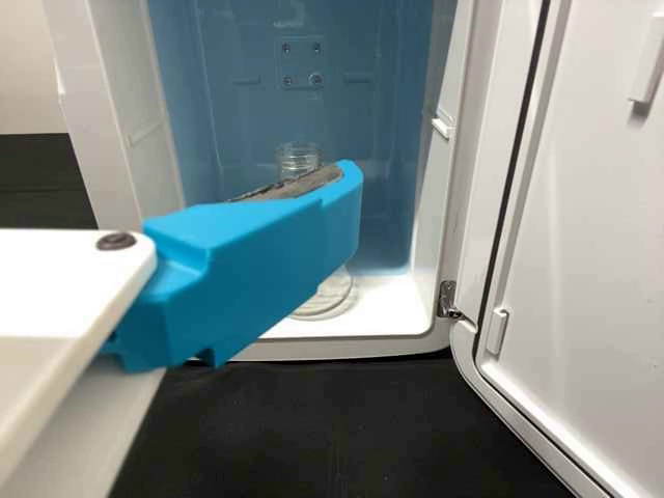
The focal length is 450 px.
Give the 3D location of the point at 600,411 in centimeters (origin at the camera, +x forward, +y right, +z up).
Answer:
(23.4, 13.9, -8.3)

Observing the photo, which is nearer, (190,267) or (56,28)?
(190,267)

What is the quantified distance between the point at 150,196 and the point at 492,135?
0.22 metres

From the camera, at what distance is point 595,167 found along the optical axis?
0.21 metres

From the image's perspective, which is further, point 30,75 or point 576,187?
point 30,75

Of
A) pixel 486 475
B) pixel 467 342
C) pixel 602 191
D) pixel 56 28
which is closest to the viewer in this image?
pixel 602 191

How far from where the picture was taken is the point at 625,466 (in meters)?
0.23

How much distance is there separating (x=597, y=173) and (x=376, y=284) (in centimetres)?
22.5

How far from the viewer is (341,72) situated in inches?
17.01

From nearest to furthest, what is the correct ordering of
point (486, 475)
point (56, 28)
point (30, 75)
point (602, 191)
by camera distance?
point (602, 191), point (56, 28), point (486, 475), point (30, 75)

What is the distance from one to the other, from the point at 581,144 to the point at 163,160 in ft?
0.88

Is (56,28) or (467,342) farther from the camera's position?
(467,342)

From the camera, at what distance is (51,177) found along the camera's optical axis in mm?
753

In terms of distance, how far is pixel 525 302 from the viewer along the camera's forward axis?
26.7 cm

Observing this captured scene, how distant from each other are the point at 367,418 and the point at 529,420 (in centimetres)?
10.4

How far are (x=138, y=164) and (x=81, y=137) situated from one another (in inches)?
1.40

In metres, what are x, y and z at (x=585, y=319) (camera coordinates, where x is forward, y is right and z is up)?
(0.230, 0.130, -0.035)

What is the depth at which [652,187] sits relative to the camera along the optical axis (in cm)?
18.6

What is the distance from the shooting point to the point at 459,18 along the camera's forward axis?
0.27 metres

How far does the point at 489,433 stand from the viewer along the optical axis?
11.98 inches

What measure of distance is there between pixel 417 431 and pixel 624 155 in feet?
0.69

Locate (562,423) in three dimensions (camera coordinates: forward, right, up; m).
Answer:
(0.260, 0.134, -0.099)

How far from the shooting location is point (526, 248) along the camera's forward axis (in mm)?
256
